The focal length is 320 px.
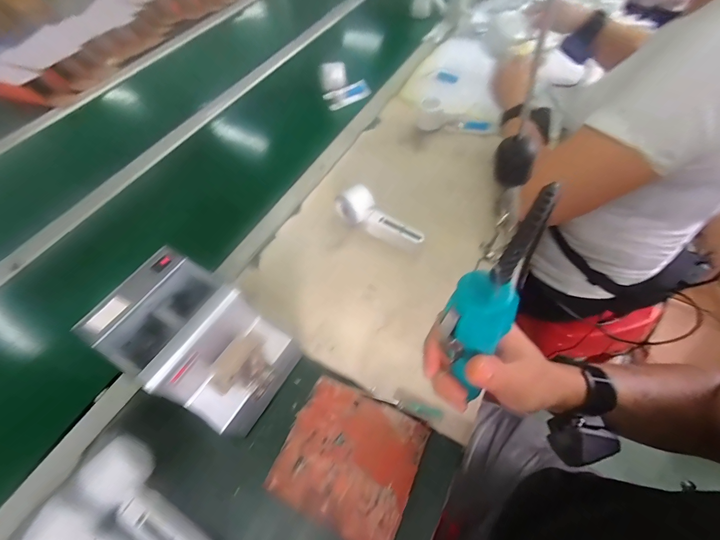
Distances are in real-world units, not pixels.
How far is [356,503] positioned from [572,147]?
0.502m

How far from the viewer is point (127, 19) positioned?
3.143 ft

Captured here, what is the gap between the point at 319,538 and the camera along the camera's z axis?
370 mm

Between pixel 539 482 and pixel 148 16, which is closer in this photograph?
pixel 539 482

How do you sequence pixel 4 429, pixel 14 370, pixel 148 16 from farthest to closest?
pixel 148 16, pixel 14 370, pixel 4 429

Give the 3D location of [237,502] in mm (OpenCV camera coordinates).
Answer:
(-147, 280, 390)

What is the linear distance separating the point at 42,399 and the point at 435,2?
159.8cm

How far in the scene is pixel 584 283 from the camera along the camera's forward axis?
0.612m

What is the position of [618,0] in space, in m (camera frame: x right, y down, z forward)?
(0.757, -0.792, 0.953)

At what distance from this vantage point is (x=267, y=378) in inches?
14.98

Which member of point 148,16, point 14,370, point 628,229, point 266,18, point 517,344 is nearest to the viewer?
point 517,344

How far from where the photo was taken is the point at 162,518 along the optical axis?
33.7 centimetres

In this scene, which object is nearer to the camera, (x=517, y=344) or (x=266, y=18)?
(x=517, y=344)

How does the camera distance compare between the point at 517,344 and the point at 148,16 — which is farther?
the point at 148,16

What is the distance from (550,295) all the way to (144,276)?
0.683 meters

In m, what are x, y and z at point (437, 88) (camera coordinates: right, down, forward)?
(0.194, -0.457, 0.816)

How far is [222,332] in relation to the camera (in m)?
0.384

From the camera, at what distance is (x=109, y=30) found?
0.899 metres

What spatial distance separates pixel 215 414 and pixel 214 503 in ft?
0.396

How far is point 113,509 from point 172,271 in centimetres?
25.0

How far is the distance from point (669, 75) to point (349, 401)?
534 mm

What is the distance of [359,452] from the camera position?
36.0 cm

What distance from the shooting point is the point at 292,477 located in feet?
1.132
